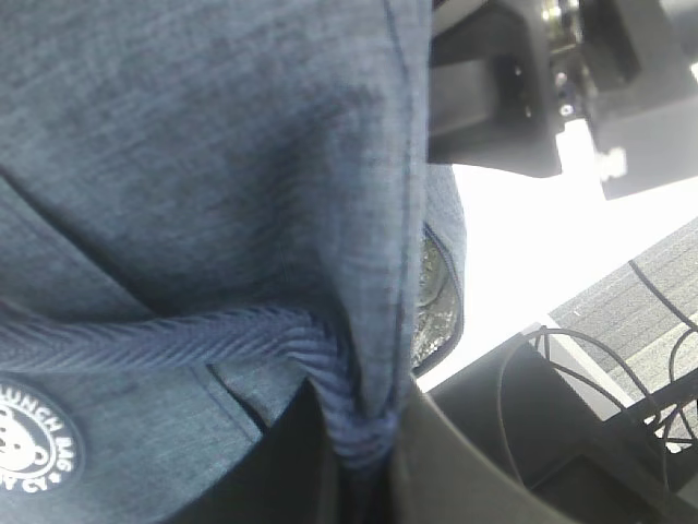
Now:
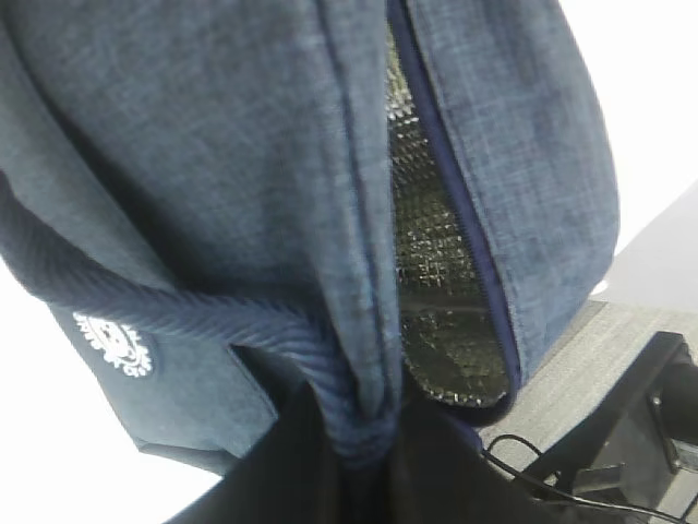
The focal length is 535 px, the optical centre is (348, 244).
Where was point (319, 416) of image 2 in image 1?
on the gripper
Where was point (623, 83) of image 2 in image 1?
out of view
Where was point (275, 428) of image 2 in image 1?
on the gripper
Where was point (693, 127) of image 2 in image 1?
out of view
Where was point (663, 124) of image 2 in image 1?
out of view
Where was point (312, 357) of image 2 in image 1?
moved
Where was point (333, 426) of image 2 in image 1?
moved
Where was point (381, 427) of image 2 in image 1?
moved
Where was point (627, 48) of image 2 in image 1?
out of view
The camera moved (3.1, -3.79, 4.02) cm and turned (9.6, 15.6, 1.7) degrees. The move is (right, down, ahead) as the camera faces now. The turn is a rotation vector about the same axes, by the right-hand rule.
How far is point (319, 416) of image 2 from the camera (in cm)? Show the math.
Match in image 1: it moves with the camera, so can't triangulate
Depth ≈ 8.8 cm
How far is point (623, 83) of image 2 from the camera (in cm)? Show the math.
Match in image 1: out of view, so can't triangulate
Depth ≈ 49.1 cm
